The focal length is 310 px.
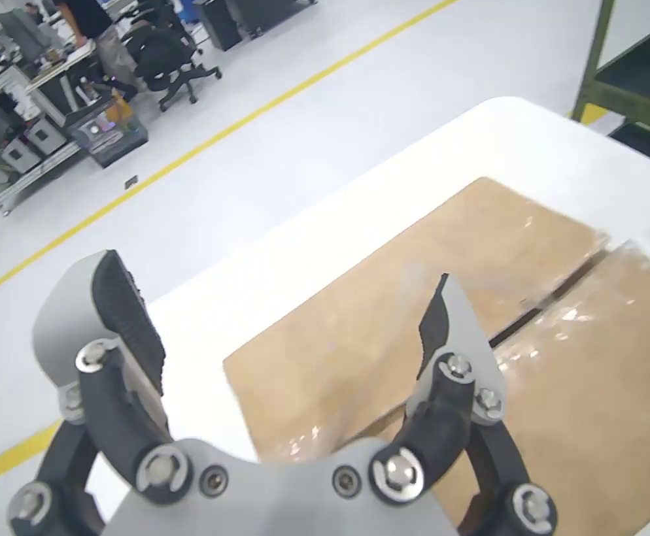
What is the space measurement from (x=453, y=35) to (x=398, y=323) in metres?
2.374

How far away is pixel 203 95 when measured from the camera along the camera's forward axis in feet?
8.289

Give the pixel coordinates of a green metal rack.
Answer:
(649,43)

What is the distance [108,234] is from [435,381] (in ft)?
7.307

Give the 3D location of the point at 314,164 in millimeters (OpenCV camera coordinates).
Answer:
(-52, -539, 1623)

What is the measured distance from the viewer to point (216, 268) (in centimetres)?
57.3

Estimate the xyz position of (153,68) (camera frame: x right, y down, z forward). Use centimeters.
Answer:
(-141.6, -166.9, 236.2)

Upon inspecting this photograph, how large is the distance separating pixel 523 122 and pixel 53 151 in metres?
3.393

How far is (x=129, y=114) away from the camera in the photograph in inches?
89.47

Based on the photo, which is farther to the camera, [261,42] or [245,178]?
[261,42]

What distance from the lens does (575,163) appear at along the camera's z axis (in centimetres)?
49.2

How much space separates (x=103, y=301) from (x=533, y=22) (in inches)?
102.02

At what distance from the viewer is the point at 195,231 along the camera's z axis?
1.597 m

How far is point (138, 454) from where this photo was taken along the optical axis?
0.061m

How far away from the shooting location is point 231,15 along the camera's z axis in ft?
9.662

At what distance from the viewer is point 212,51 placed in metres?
3.106

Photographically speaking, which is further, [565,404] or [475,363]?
[565,404]

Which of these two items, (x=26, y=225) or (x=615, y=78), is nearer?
(x=615, y=78)
